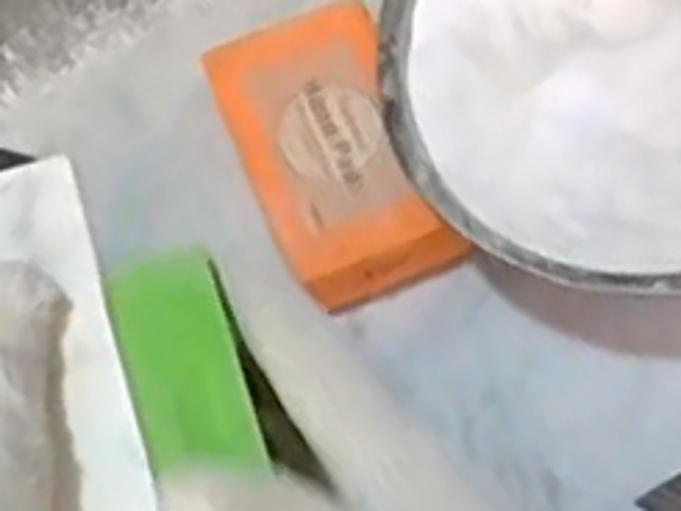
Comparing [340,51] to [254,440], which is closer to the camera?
[254,440]

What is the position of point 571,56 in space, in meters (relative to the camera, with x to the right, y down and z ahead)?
(0.075, -0.065, 0.503)

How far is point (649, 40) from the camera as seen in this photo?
0.50 metres

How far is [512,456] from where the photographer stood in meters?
0.49

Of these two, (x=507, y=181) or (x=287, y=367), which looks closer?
(x=287, y=367)

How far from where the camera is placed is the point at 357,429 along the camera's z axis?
0.39m

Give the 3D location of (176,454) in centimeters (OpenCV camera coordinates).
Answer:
(-4.0, 4.8, 38.2)

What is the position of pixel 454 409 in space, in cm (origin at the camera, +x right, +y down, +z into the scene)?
(3.7, 5.0, 49.9)

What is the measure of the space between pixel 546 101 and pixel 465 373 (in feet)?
0.30

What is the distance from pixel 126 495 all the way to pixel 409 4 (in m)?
0.19

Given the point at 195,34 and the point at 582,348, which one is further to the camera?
the point at 195,34

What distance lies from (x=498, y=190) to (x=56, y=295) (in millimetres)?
141

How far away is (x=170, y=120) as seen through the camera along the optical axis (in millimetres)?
547

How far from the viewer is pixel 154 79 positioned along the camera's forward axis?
562mm

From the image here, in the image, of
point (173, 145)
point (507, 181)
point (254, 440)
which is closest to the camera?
point (254, 440)

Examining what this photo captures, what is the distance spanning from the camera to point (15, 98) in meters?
0.57

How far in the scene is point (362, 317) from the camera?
0.51m

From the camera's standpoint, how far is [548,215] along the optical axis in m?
0.47

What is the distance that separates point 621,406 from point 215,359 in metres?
0.16

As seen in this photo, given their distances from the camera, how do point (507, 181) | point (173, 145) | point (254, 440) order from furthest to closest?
point (173, 145) > point (507, 181) > point (254, 440)

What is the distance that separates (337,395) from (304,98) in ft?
0.47

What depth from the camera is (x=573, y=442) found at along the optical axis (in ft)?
1.61

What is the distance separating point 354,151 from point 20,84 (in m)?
0.14
